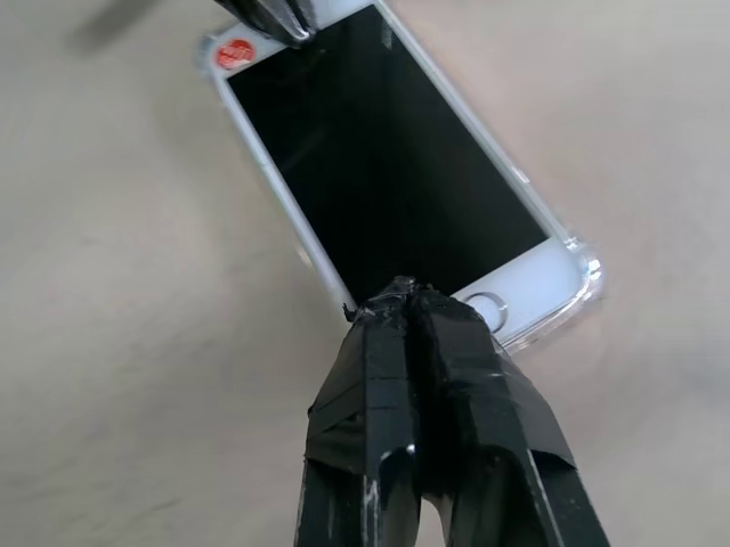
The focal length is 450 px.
* **depth of the small red round sticker at (234,55):** 5.0 inches
* **distance between the spot at pixel (518,376) and the small red round sticker at (234,55):** 4.5 inches
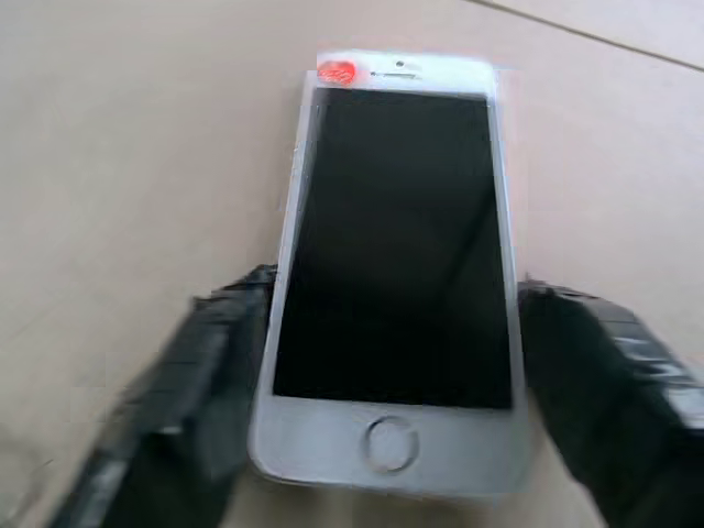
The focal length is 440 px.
* **depth of the spot at pixel (271,189):** 4.6 inches
* **distance between the red sticker at (336,73) and the spot at pixel (534,322):** 3.4 inches
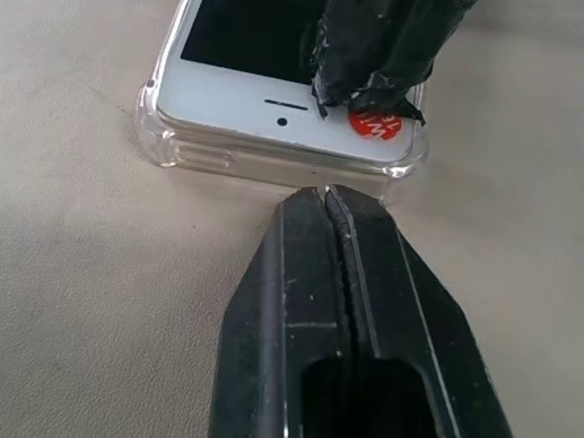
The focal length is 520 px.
* **depth of the spot at pixel (200,28):** 4.6 inches
* **distance between the spot at pixel (343,194) and the spot at pixel (574,391):** 2.0 inches
